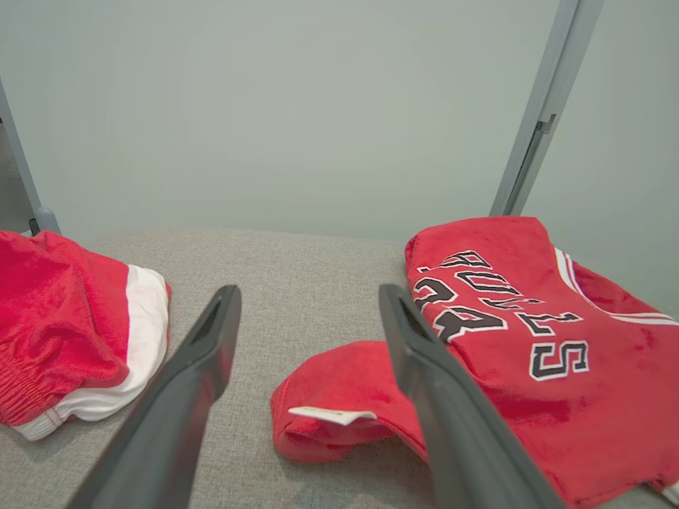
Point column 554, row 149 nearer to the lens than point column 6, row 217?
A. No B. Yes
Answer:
B
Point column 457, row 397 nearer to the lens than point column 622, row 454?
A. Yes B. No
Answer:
A
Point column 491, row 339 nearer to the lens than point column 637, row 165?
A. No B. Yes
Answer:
B
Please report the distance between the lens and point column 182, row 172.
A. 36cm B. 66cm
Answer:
B
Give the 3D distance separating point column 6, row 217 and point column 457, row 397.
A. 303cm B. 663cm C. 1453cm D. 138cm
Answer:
D
